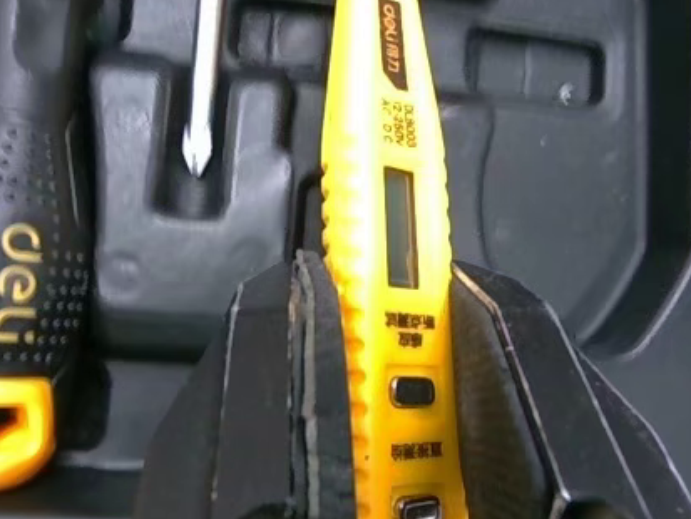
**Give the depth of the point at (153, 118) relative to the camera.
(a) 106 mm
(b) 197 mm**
(a)

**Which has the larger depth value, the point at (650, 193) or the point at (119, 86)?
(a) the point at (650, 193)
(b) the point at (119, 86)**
(a)

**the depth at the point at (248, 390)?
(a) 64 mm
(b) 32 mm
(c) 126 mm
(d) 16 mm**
(a)

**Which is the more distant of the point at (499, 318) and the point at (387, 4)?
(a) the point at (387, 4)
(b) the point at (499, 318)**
(a)

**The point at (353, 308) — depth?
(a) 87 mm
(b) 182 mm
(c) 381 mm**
(a)

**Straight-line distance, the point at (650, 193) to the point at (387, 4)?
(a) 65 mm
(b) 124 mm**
(a)

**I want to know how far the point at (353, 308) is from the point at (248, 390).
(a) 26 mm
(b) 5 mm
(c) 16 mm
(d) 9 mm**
(a)

